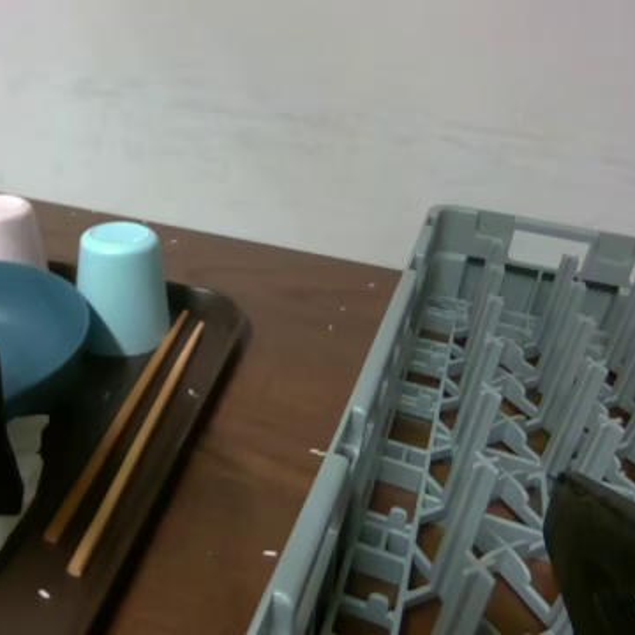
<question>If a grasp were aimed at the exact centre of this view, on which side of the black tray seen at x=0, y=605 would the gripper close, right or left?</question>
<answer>right</answer>
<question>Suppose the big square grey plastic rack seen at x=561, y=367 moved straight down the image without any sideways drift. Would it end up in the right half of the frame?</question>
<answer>yes</answer>
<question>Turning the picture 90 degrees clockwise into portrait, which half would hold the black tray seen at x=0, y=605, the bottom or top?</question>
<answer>top</answer>
